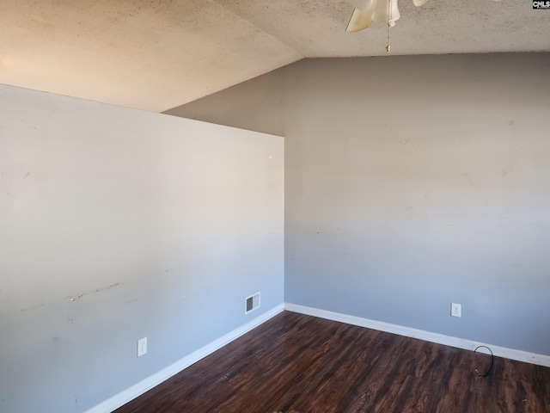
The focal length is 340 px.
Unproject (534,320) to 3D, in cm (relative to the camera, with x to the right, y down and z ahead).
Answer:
(215, 94, 283)

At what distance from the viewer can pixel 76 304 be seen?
1990 millimetres

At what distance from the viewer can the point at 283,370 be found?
2.75 m

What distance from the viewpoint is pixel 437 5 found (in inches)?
84.4

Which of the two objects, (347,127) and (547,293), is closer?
(547,293)

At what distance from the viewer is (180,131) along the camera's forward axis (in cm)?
262

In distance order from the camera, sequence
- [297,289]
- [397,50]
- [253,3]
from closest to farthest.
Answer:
[253,3]
[397,50]
[297,289]

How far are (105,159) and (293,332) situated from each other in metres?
2.38

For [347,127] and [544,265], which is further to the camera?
[347,127]

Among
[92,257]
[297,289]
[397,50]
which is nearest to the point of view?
[92,257]

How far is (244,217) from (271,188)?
59cm

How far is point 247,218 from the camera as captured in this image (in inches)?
135

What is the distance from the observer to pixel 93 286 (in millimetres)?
2076

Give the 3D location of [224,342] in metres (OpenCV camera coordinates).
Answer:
(-0.46, 1.25, 3.15)

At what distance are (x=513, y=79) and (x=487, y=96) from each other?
0.21 metres

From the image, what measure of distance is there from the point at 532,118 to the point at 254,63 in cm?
260

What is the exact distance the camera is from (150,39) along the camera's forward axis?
2.80 metres

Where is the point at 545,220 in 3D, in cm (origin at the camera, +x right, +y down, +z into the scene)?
(219, 11, 276)

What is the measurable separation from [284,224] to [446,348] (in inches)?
78.8

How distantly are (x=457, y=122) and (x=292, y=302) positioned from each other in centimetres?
253

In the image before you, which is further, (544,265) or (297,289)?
(297,289)

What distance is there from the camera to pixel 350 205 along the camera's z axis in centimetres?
358

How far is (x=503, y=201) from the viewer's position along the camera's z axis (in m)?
2.89
